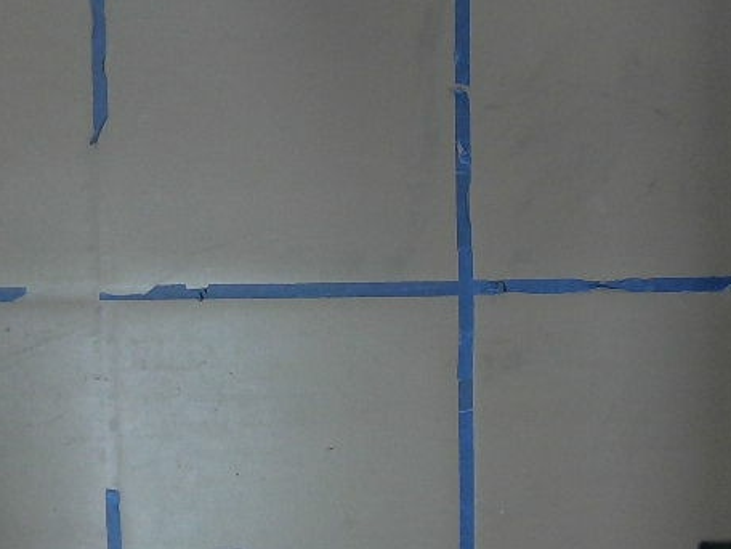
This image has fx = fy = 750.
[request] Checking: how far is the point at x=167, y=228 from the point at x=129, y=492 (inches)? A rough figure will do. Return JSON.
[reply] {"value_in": 7}
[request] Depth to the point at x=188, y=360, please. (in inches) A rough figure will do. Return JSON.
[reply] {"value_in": 21}
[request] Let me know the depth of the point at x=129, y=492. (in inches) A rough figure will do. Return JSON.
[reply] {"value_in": 21}
